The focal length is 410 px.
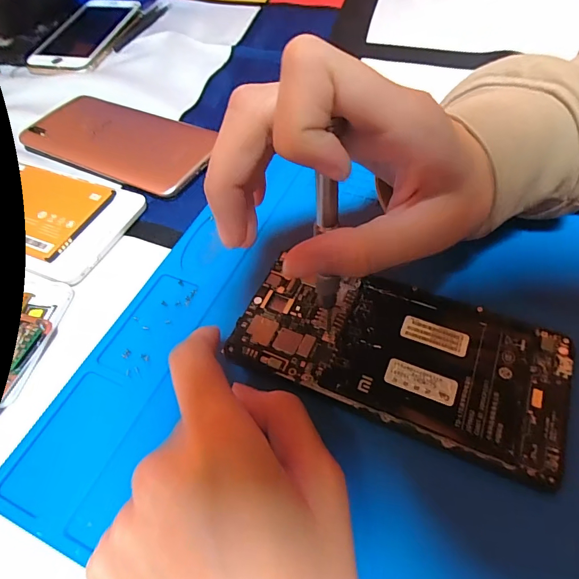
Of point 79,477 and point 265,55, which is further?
point 265,55

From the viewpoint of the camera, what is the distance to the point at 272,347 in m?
0.195

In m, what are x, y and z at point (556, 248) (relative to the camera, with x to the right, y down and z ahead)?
(0.148, -0.023, 0.230)

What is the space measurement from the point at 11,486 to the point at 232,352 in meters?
0.105

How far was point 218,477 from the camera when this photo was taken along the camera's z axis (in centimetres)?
11.1

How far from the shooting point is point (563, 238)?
23.4 cm

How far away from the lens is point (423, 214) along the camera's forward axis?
0.487 feet

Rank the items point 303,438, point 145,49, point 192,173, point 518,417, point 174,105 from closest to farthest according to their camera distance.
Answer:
point 303,438 < point 518,417 < point 192,173 < point 174,105 < point 145,49

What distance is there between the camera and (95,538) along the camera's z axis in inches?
6.27

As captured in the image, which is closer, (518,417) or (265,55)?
(518,417)

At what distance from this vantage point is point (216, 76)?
0.362 meters

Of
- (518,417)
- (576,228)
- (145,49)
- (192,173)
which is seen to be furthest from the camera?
(145,49)

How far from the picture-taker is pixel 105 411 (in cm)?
19.0

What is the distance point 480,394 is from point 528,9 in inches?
19.52

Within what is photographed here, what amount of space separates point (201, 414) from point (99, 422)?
9.2 cm

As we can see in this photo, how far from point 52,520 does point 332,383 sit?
0.124 meters

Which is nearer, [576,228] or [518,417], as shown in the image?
[518,417]

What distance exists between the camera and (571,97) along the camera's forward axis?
193 mm

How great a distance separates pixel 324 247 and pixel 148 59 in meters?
0.353

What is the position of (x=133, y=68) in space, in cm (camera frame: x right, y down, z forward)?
(-14.4, -20.4, 38.2)

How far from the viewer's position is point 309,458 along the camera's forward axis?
0.467 ft

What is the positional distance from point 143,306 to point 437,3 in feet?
1.592

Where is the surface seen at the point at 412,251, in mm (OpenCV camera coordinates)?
(45, -14, 151)
